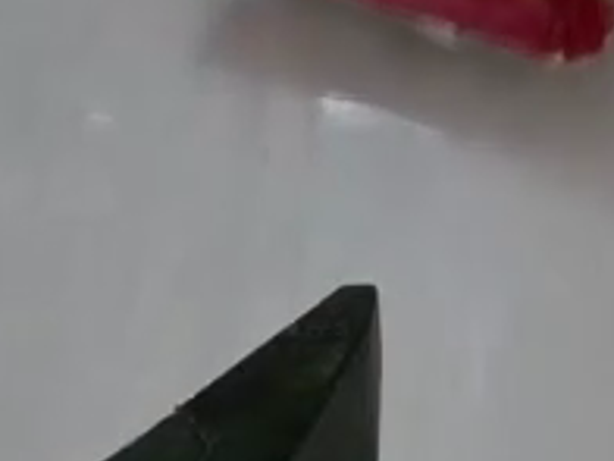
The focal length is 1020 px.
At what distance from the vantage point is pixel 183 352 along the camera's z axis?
224 millimetres

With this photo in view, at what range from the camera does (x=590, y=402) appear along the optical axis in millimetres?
205

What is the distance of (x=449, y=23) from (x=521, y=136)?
33 mm

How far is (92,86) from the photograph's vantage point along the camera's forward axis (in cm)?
25.5

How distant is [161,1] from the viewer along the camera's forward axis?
26.3 centimetres

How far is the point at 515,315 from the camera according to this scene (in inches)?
8.47

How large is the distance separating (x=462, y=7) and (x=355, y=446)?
0.456ft

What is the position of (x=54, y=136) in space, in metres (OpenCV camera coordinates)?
(-0.059, -0.023, 0.252)

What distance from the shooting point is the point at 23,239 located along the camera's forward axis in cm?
24.2

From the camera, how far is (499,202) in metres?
0.23

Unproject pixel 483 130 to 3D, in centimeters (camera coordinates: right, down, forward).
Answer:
(4.2, -2.3, 23.3)

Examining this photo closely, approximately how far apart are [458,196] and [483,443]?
0.06 meters

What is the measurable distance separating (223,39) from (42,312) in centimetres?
7.8

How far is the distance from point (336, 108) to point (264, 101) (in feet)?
0.06

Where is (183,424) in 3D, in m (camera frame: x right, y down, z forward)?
(-0.009, 0.014, 0.076)

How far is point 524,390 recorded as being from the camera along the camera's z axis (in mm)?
208

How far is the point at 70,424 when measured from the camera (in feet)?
0.73
